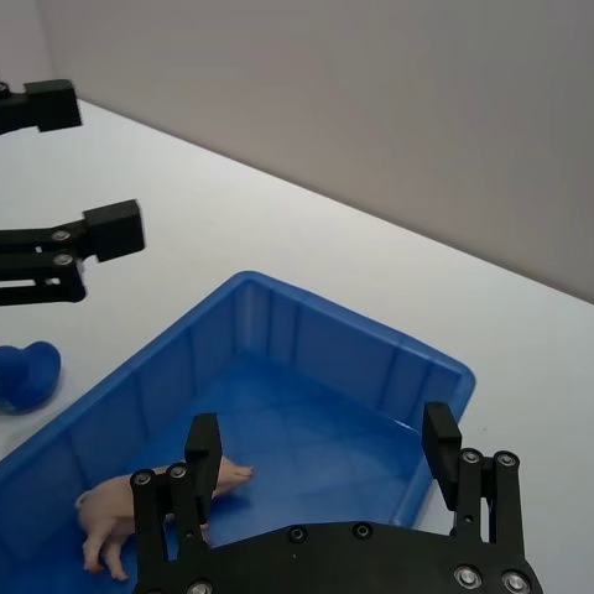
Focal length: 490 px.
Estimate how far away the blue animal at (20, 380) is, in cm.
34.2
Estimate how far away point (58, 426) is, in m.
0.238
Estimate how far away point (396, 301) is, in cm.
45.8
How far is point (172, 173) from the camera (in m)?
0.616
